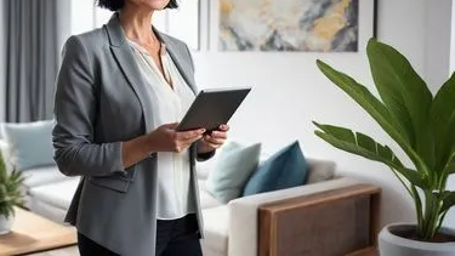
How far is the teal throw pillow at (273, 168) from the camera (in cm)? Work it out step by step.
Opposite edges: (242, 195), (309, 167)
Actual size ≈ 38.2 cm
Size in pixels = √((309 - 242)² + (195 - 167)²) = 73 px
Focal length ≈ 650 px
Depth = focal length · actual size / size in pixels = 650 · 38.2 / 73 = 340.1 cm
